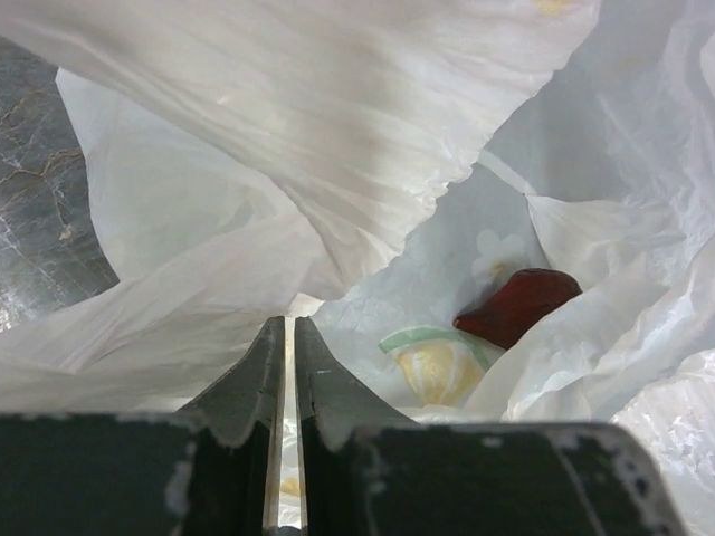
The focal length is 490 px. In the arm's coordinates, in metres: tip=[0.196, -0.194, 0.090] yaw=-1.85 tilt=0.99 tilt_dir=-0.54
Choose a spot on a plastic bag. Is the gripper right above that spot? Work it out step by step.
Plastic bag: pixel (318, 173)
Going straight down, the gripper lands at: (227, 319)
Error right in the picture ≈ 0.017 m
Error up in the picture ≈ 0.054 m
Picture right, in the arm's axes = (cos(yaw), sin(yaw)) = (cos(-1.85), sin(-1.85)) = (-0.276, -0.961)
Picture up, in the arm's axes = (-sin(yaw), cos(yaw)) = (0.961, -0.276)
Move = error right × picture right + error up × picture up = 0.017 × (-0.276, -0.961) + 0.054 × (0.961, -0.276) = (0.047, -0.031) m
New position = tip + move = (0.196, -0.194) + (0.047, -0.031) = (0.243, -0.225) m
Distance to move = √(0.047² + (-0.031)²) = 0.056 m
Lined up (within 0.02 m)? 0.056 ≥ 0.02, so no
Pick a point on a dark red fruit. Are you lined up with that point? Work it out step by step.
Dark red fruit: pixel (540, 289)
Going straight down, the gripper lands at: (227, 319)
Error right in the picture ≈ 0.164 m
Error up in the picture ≈ 0.014 m
Picture right, in the arm's axes = (cos(yaw), sin(yaw)) = (cos(-1.85), sin(-1.85)) = (-0.276, -0.961)
Picture up, in the arm's axes = (-sin(yaw), cos(yaw)) = (0.961, -0.276)
Move = error right × picture right + error up × picture up = 0.164 × (-0.276, -0.961) + 0.014 × (0.961, -0.276) = (-0.032, -0.161) m
New position = tip + move = (0.196, -0.194) + (-0.032, -0.161) = (0.164, -0.355) m
Distance to move = √((-0.032)² + (-0.161)²) = 0.164 m
Lined up (within 0.02 m)? 0.164 ≥ 0.02, so no
